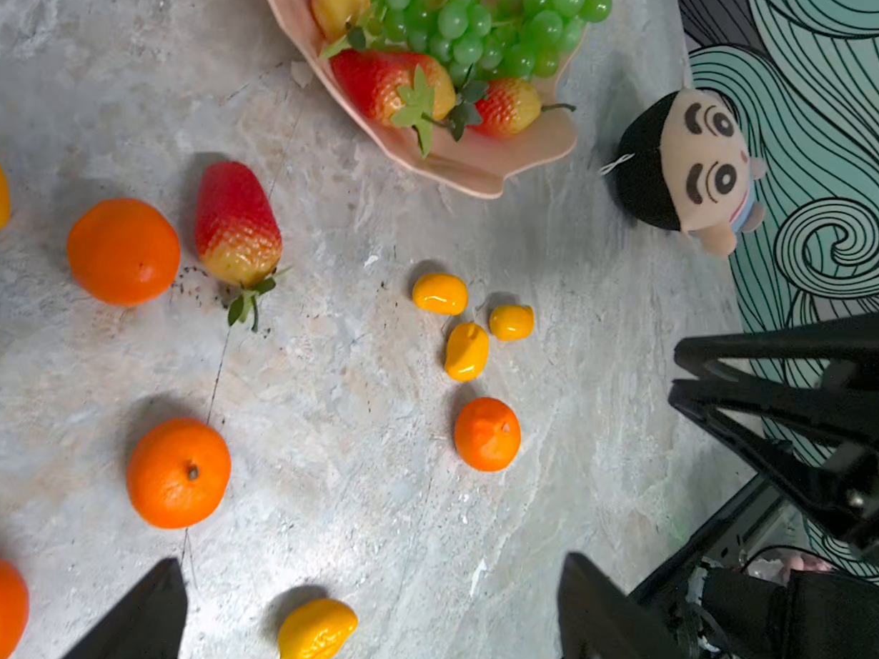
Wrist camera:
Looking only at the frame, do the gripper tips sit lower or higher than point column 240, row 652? higher
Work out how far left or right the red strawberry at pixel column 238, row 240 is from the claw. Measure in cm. left by 6.1 centimetres
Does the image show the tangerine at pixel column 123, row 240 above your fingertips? yes
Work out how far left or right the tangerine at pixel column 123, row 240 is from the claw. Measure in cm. left by 10.1 centimetres
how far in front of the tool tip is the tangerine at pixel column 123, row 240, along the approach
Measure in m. 0.122 metres
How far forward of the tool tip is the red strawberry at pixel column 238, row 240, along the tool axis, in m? 0.144 metres
